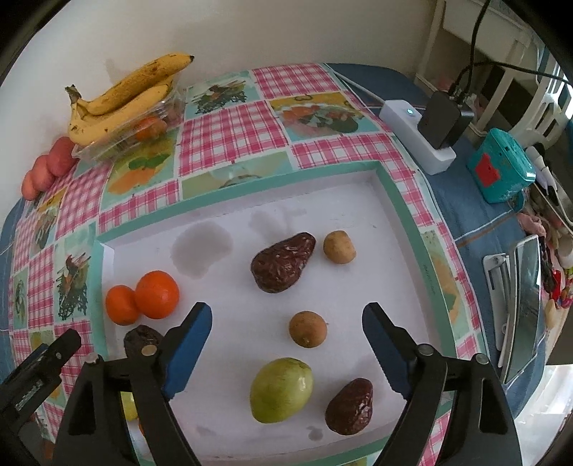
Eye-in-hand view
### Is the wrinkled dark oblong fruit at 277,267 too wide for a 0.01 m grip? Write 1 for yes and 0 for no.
1

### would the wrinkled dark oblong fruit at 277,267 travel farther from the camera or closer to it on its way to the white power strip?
farther

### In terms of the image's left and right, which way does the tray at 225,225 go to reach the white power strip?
right

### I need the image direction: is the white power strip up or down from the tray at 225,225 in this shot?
up

